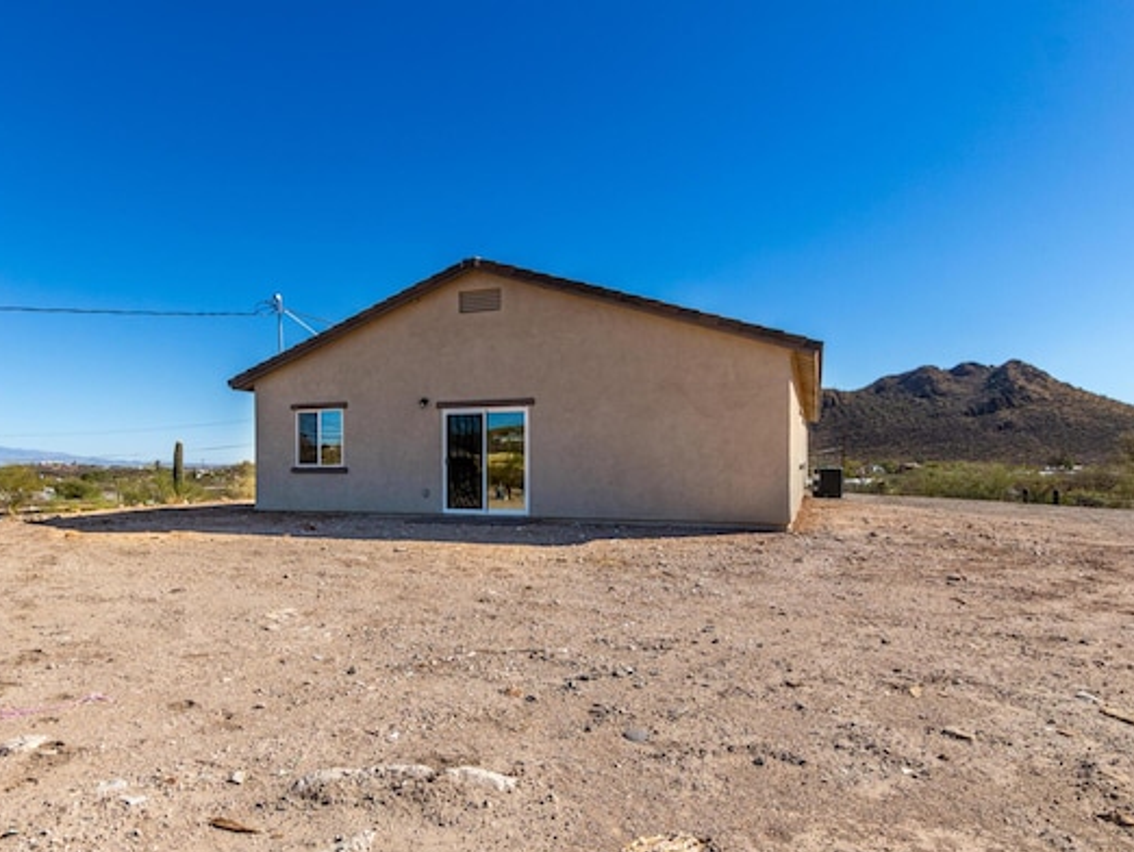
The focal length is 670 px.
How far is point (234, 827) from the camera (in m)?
2.32
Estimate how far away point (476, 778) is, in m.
2.67
